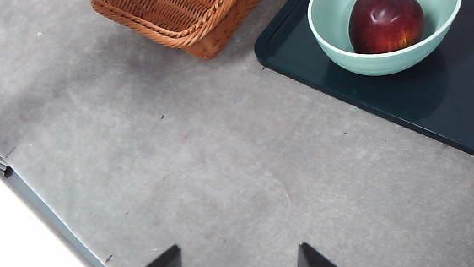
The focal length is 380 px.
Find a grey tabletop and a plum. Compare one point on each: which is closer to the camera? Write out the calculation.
Grey tabletop: pixel (214, 174), depth ~ 36.5 cm
Plum: pixel (386, 17), depth ~ 30.4 cm
Compare the depths: 30.4 < 36.5
Answer: plum
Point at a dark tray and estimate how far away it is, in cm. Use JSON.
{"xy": [433, 98], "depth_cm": 32.4}
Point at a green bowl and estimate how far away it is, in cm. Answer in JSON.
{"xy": [331, 15], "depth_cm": 35.8}
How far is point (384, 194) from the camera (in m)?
0.31
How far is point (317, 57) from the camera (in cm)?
38.3
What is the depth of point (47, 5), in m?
0.60
